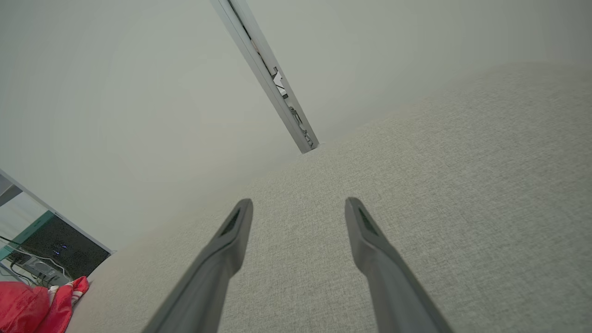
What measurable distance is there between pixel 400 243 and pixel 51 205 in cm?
121.1

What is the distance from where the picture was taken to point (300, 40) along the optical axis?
0.583 metres

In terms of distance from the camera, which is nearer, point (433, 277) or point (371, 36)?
point (433, 277)

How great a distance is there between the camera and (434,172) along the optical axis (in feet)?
0.766

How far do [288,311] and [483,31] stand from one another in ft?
2.545

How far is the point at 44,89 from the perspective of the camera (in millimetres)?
620

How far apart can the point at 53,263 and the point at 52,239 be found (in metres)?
0.153

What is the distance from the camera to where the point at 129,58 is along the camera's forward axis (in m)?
0.593

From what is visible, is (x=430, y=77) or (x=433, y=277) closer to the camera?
(x=433, y=277)

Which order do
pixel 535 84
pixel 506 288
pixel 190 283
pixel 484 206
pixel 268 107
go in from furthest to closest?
pixel 268 107 → pixel 535 84 → pixel 484 206 → pixel 506 288 → pixel 190 283

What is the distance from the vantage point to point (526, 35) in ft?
1.790

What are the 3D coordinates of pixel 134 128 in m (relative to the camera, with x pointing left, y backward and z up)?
(0.497, -0.695, 0.174)

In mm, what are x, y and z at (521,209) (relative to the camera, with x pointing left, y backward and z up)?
(-171, -165, -19)

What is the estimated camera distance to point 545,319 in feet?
0.386

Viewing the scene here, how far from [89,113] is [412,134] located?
34.16 inches

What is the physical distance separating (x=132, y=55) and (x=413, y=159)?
0.728 metres

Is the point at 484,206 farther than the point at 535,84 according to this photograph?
No

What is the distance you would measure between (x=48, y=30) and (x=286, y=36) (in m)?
0.616

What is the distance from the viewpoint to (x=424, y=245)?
0.593 feet

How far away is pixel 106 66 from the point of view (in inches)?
23.66

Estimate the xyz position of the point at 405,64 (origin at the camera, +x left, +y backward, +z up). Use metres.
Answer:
(-0.296, -0.602, 0.323)

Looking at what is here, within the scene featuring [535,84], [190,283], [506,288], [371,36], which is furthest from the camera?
[371,36]

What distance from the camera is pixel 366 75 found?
624 millimetres
